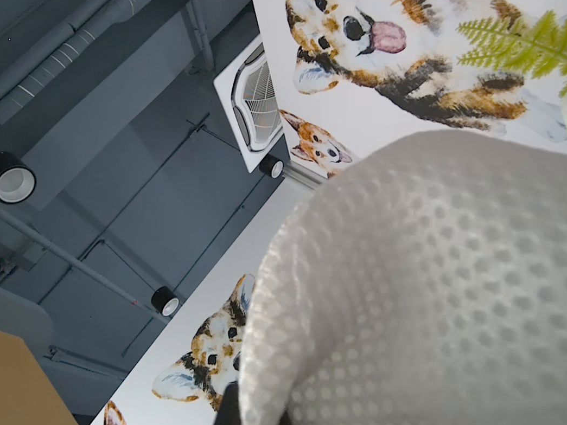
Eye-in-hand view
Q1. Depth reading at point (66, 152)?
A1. About 1.99 m from the camera.

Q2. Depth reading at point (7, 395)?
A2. About 1.39 m from the camera.

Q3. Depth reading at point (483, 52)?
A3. About 0.28 m from the camera.

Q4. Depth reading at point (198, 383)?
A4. About 0.73 m from the camera.

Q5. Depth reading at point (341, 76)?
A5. About 0.58 m from the camera.

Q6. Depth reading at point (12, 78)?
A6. About 1.44 m from the camera.

